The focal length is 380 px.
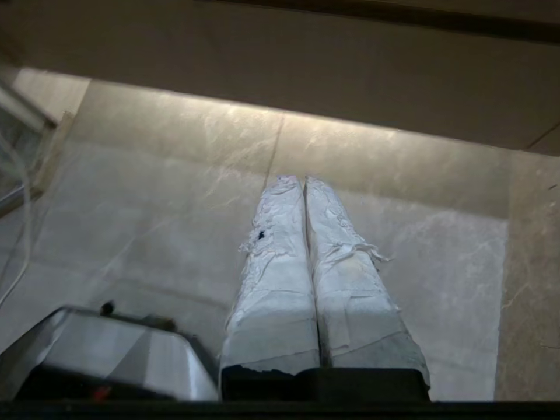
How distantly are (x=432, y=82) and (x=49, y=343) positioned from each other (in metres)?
0.737

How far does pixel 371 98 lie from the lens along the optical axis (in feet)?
2.137

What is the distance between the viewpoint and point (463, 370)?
0.769 m

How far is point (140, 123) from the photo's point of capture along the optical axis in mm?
979

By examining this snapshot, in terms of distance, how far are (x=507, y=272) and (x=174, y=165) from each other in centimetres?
78.6

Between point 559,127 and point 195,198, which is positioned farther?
point 195,198

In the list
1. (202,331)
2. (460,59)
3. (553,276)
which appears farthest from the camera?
(202,331)

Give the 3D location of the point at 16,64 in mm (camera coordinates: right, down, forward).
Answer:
(-578, -318, 811)

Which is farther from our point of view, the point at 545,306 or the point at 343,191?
the point at 343,191

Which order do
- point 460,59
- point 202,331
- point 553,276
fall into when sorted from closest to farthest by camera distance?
point 460,59, point 553,276, point 202,331

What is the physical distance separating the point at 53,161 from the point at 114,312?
0.428m

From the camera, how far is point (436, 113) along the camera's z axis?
64.8 centimetres

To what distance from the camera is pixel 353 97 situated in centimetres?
65.7

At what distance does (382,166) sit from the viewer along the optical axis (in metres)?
0.896

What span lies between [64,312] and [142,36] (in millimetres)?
480

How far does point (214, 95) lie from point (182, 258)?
0.374 m

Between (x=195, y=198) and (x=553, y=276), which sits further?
(x=195, y=198)

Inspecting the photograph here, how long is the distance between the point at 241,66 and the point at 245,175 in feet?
1.052

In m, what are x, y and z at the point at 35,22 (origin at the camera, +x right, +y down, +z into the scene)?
(-0.436, -0.334, 0.662)

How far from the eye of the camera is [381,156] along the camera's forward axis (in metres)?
0.903

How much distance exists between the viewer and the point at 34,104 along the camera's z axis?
870mm

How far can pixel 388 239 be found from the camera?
2.786 ft

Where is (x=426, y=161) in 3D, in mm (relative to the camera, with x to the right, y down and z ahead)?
(339, -113, 893)
